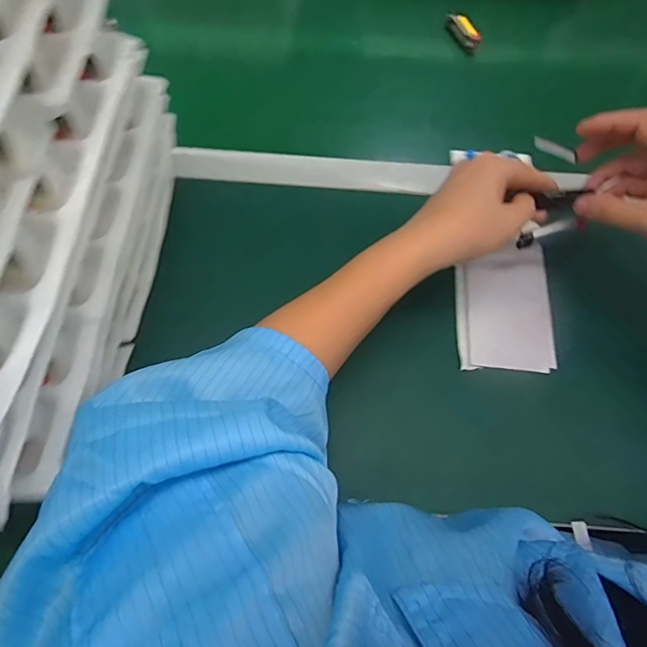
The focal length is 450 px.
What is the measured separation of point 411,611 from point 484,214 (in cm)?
23.9

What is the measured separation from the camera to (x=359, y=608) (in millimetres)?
161

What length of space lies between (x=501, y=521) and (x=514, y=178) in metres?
0.23

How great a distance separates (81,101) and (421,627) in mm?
326

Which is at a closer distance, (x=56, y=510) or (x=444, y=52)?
(x=56, y=510)

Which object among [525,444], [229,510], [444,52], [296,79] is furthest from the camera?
[444,52]

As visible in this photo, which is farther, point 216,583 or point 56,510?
point 56,510

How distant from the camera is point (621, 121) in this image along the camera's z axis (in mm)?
312

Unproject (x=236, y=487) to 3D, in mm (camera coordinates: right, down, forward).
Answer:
(-39, 73, 201)

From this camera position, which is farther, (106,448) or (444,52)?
(444,52)

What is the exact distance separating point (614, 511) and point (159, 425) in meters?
0.34

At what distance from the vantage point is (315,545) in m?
0.19

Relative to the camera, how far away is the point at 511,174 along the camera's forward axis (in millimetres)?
319

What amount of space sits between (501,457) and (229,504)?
26.0 centimetres

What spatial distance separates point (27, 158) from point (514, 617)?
30.9cm

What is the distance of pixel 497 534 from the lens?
0.760ft

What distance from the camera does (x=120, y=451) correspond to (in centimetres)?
20.1

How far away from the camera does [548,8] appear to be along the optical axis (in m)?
0.73

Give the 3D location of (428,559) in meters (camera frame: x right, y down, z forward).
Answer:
(0.049, 0.110, 0.211)

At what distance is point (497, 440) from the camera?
14.71 inches

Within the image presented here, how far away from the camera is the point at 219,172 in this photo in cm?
45.0

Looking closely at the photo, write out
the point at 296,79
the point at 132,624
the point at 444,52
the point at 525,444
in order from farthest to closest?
the point at 444,52
the point at 296,79
the point at 525,444
the point at 132,624

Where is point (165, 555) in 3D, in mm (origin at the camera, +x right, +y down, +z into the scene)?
(-61, 89, 173)
